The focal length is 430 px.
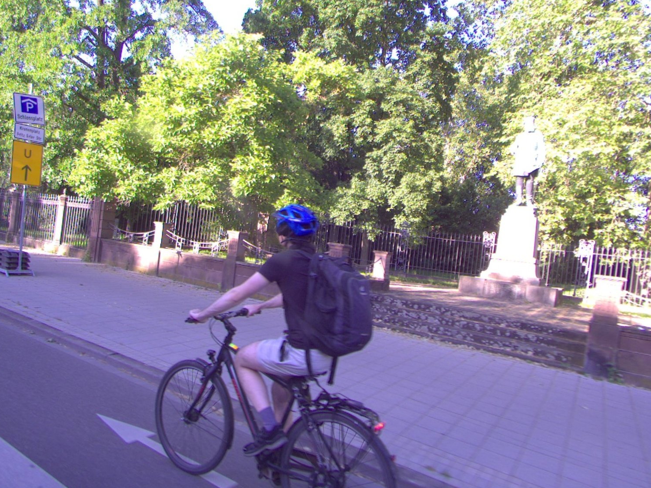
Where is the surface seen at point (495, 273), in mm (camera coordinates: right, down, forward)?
(5217, 873, 13030)

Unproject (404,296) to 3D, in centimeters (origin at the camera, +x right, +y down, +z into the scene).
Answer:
(191, 122, 1028)

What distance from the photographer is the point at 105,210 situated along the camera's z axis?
13.8 m

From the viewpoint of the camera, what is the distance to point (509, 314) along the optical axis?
9.14 metres

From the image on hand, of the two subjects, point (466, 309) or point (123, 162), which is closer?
point (466, 309)

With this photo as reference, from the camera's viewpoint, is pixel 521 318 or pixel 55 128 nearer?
pixel 521 318

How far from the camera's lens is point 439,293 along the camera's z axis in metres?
12.2

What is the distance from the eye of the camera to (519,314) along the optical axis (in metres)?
9.28

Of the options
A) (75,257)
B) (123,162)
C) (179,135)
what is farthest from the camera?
(75,257)

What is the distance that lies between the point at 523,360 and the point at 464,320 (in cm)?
167

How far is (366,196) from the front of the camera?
79.8 ft

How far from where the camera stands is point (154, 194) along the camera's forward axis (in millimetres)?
11877

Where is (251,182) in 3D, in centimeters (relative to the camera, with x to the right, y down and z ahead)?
(-173, -138, 1015)

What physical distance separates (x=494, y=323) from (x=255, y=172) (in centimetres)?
616

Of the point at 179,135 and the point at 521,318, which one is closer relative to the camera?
the point at 521,318

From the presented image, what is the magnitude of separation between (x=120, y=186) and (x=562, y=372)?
36.1 feet

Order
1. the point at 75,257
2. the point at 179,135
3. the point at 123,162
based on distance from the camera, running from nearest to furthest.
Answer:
the point at 179,135 < the point at 123,162 < the point at 75,257

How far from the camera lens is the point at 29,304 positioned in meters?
6.99

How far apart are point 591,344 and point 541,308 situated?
17.0 ft

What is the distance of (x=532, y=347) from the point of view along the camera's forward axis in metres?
7.16

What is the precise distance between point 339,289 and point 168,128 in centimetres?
985

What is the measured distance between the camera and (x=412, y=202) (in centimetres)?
2265

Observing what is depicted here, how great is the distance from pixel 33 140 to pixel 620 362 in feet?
38.9
